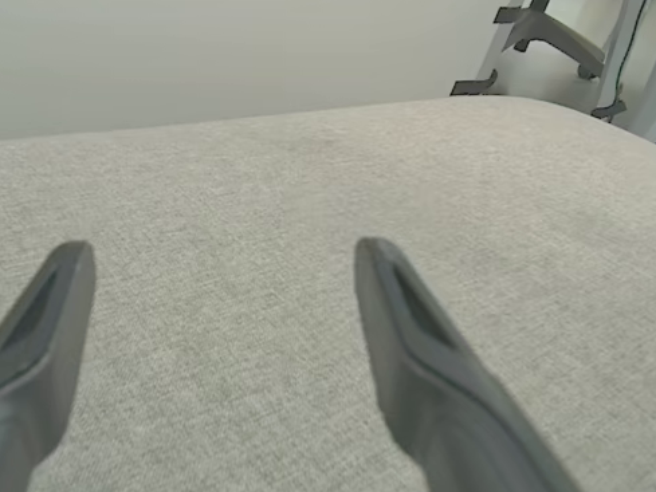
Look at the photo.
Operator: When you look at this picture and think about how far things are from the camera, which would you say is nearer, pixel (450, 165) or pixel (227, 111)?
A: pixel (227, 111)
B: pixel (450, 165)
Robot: B
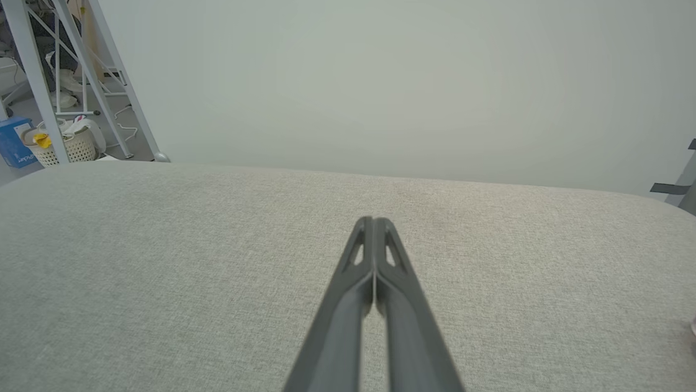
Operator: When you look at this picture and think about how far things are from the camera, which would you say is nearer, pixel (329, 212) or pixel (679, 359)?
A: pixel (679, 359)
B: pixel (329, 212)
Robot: A
